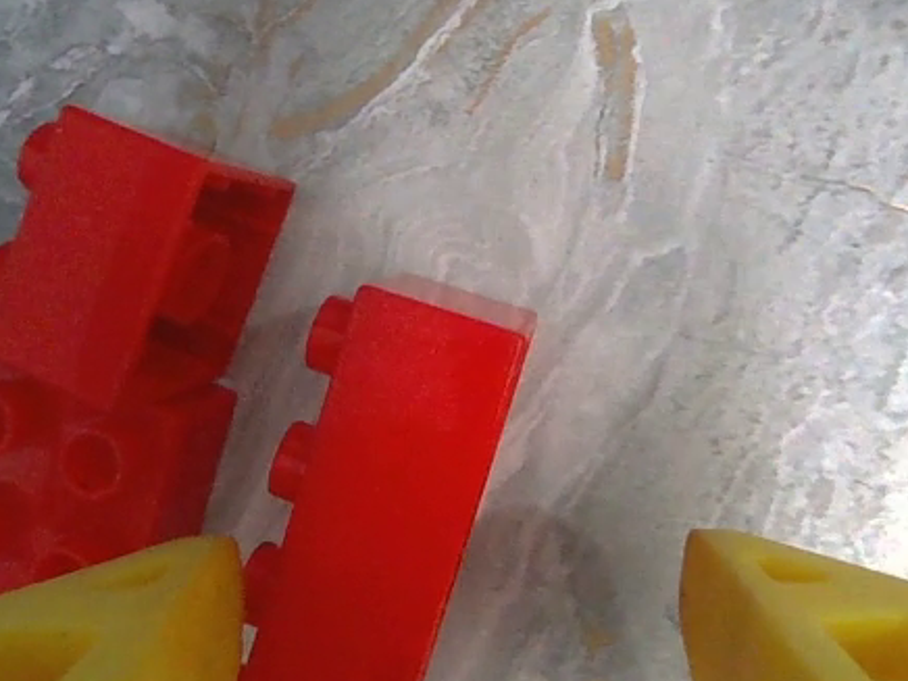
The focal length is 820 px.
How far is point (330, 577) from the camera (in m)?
0.10
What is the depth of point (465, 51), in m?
0.12
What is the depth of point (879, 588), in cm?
7.3
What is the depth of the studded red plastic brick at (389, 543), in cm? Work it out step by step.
Real span ≈ 2.1 cm
Opposite edges: (291, 513), (460, 565)
Span in the image = √((460 - 291)² + (565 - 513)²) = 177 px
Distance = focal length · real span / span in the image = 820 · 2.1 / 177 = 9.7 cm
